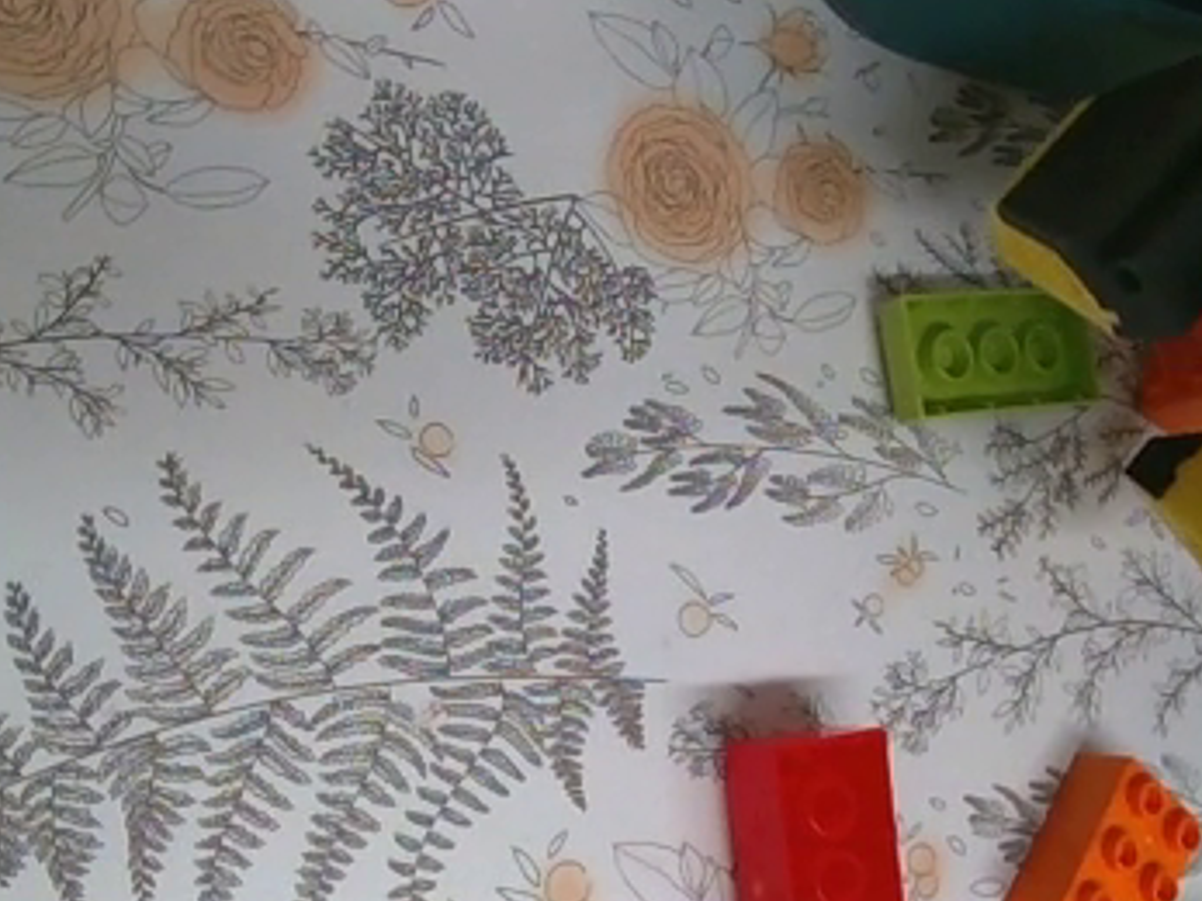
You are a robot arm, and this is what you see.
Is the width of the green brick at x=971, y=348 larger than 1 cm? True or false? True
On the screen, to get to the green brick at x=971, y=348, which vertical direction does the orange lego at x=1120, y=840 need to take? Up
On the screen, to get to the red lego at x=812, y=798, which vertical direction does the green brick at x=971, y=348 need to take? Down
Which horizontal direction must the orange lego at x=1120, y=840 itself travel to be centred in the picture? Left
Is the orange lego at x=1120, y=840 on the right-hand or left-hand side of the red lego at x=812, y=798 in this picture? Right
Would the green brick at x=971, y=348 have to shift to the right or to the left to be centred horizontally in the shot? Left
